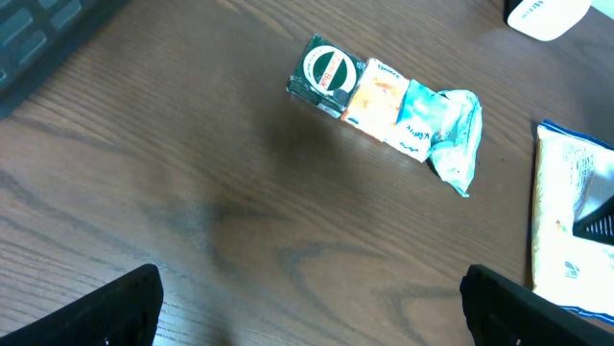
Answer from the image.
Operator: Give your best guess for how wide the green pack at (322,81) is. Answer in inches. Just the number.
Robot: 2.4
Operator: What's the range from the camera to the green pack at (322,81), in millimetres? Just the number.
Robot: 304
